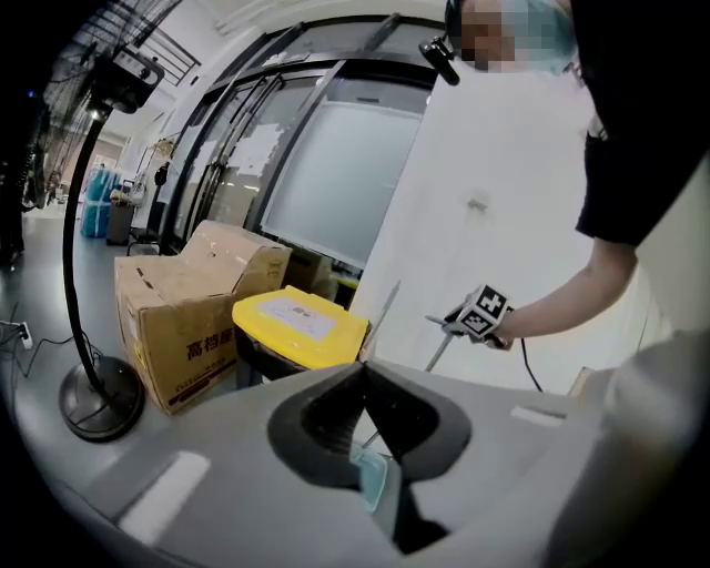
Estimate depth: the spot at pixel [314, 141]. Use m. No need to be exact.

Depth: 1.04 m.

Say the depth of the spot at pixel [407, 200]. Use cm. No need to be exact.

Close to 65 cm.

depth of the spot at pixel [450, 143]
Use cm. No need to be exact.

Approximately 60 cm.

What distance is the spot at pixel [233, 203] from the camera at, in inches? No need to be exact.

Somewhere near 46 in.

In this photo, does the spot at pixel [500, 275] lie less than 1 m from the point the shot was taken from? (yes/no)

yes

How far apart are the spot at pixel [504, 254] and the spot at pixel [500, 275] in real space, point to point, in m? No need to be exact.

Around 0.10 m, point to point.

